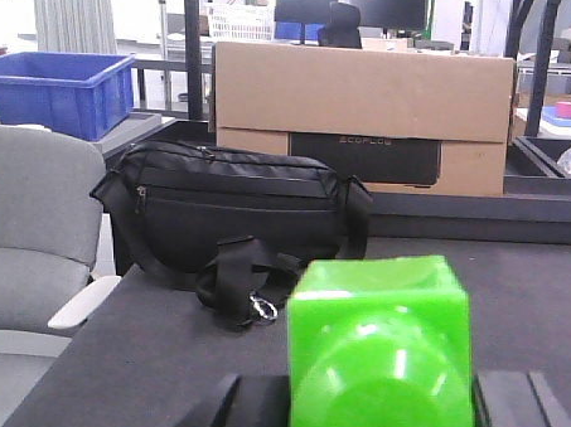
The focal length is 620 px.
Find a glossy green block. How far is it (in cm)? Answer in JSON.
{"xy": [377, 328], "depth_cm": 8.9}
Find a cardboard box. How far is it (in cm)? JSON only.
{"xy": [363, 113], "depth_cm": 93.7}
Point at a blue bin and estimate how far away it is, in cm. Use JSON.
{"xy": [53, 88], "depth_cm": 139.5}
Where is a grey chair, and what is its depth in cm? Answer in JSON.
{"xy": [34, 232], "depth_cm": 117.3}
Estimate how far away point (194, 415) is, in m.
0.095
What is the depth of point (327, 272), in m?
0.106
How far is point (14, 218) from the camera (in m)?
1.175
